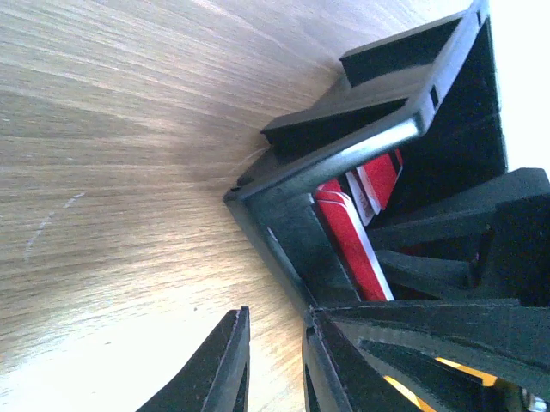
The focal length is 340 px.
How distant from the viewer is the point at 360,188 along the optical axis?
21.2 cm

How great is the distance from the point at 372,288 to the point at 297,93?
11.0 centimetres

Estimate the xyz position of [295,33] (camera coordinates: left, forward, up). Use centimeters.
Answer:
(-1.2, 18.3, 9.6)

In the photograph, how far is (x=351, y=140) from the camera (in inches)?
4.16

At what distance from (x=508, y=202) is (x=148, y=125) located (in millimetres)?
131

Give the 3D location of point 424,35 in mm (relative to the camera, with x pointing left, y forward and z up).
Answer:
(-76, 168, 88)

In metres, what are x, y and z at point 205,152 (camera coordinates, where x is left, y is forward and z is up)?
(0.028, 0.138, 0.024)

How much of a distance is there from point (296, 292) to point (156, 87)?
0.308 feet

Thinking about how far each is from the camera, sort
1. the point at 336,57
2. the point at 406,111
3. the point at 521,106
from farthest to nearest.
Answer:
the point at 521,106 > the point at 336,57 > the point at 406,111

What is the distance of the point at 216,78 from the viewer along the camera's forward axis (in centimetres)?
14.3

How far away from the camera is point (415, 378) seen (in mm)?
115

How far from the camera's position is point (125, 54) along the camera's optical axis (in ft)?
0.374

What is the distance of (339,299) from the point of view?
0.454 ft

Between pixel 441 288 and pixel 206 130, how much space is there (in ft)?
0.404

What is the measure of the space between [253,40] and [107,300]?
0.129 meters

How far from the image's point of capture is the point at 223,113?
0.477 feet

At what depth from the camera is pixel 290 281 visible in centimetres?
13.0

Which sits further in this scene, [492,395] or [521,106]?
[521,106]

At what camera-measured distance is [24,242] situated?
0.093 metres

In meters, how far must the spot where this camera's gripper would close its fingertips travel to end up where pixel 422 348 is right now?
0.043

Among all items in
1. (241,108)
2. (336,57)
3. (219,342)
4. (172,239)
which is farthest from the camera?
(336,57)

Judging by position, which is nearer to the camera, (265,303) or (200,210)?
(200,210)

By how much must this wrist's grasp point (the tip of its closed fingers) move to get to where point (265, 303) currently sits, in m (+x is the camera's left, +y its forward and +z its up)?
(0.005, 0.069, -0.012)

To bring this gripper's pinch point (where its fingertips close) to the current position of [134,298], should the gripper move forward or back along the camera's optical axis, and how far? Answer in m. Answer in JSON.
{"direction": "forward", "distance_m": 0.021}

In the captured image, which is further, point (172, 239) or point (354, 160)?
point (172, 239)

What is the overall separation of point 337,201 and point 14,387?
0.354 feet

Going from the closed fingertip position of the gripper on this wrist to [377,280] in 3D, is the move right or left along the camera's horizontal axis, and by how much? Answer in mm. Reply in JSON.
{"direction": "right", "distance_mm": 39}
